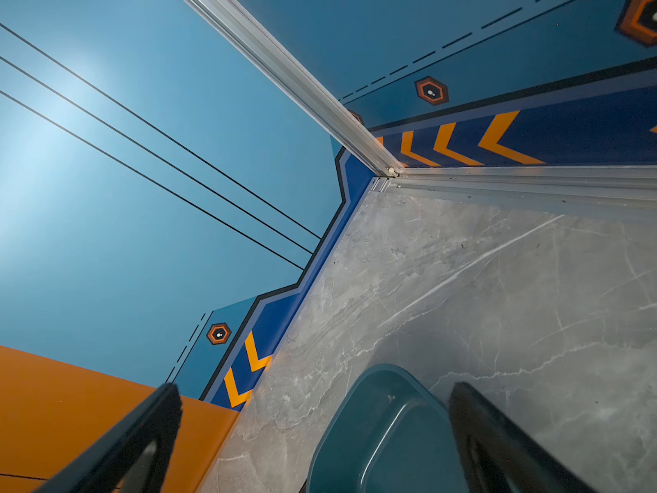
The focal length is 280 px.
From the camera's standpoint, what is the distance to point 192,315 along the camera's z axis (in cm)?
51.8

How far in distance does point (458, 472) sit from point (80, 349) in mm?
567

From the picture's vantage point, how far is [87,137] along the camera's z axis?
393 mm

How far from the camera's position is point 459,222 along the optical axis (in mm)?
363

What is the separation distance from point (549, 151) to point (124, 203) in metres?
0.600

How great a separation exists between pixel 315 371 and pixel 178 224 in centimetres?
33.0

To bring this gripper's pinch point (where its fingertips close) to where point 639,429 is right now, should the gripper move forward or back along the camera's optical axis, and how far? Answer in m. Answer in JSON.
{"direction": "forward", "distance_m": 0.092}

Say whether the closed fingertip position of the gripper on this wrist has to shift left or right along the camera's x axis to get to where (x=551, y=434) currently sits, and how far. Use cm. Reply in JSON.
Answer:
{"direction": "right", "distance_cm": 16.8}

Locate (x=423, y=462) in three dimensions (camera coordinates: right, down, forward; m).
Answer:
(0.087, 0.187, 0.268)

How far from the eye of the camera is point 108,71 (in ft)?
1.269

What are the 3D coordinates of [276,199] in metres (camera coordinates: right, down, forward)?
(-0.104, -0.088, 0.538)

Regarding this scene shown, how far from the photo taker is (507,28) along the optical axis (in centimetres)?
24.0

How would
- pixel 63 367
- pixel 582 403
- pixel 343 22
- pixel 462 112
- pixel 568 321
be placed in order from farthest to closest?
pixel 63 367
pixel 462 112
pixel 343 22
pixel 568 321
pixel 582 403

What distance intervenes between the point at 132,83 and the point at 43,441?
58.0 centimetres

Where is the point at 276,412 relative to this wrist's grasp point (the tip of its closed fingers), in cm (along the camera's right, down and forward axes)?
(-8.4, 21.7, 38.2)

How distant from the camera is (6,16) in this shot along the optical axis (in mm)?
331

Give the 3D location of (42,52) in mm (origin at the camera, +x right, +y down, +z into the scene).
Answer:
(-395, -251, 352)

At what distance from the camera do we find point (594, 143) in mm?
294

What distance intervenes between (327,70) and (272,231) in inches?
11.14

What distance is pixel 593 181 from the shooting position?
0.303 metres

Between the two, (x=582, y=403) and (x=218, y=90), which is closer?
(x=582, y=403)

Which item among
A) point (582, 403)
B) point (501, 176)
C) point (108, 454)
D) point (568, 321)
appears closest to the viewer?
point (108, 454)

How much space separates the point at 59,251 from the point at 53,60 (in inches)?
10.16

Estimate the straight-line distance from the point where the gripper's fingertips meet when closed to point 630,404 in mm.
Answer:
231

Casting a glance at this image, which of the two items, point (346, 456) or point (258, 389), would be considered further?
point (258, 389)

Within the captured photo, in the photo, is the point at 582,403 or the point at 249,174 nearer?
the point at 582,403

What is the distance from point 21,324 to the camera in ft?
1.333
